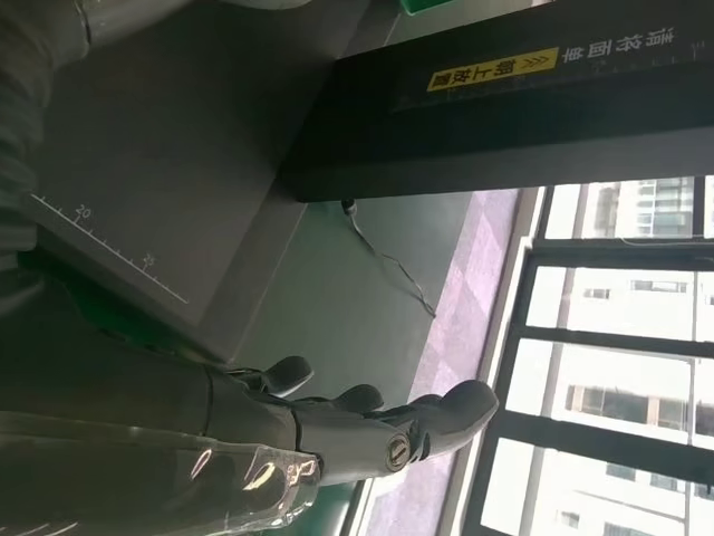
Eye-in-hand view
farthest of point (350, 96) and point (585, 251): Point (585, 251)
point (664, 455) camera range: 1940 mm
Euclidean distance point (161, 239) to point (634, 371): 2392 mm
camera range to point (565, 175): 271 mm
